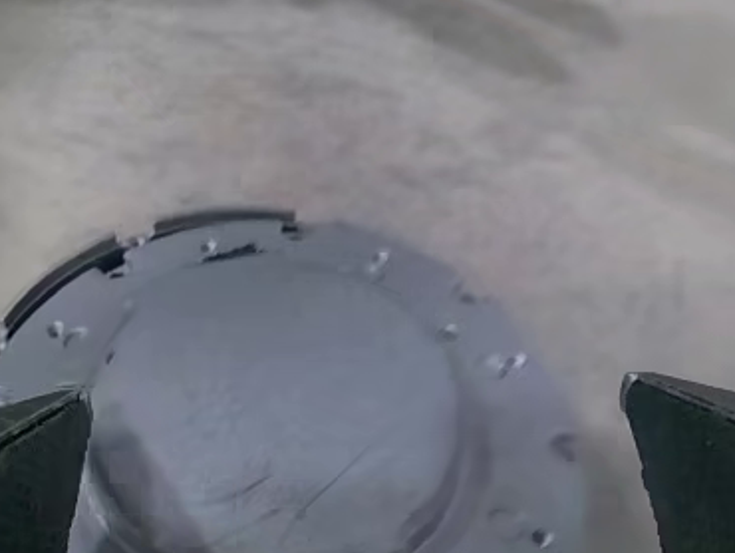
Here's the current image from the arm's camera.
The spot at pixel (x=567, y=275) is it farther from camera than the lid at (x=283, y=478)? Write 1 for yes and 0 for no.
1
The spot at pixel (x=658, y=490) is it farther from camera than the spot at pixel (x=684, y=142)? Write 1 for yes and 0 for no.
0
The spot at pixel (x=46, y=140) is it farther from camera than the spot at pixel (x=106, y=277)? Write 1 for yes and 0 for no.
1
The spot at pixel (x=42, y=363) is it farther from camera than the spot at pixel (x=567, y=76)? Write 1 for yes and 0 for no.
0
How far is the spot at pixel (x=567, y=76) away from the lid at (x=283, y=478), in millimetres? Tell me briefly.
Somewhere around 174 mm.
